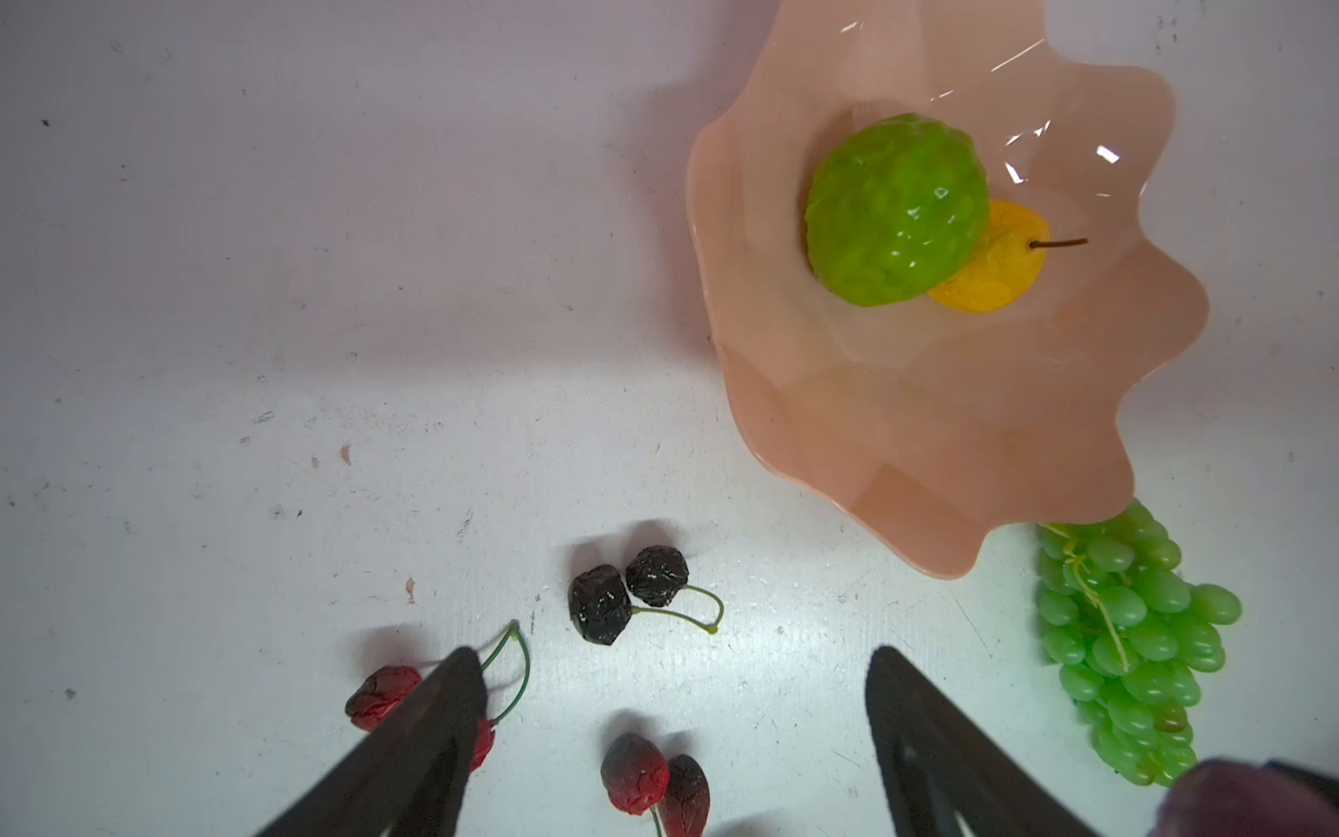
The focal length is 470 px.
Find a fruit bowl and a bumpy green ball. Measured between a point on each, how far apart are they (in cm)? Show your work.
Fruit bowl: pixel (941, 416), depth ≈ 25.0 cm
Bumpy green ball: pixel (899, 199), depth ≈ 18.6 cm
Gap across the image ≈ 9.7 cm
Depth gap = 25.0 − 18.6 = 6.4 cm
Straight-line distance = √(gap across the image² + depth gap²) = √(9.7² + 6.4²) = 11.6 cm
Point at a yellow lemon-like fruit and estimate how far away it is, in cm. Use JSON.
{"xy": [1001, 268], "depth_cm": 21.5}
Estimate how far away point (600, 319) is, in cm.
23.1
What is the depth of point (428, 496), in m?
0.215
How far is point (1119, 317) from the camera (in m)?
0.237
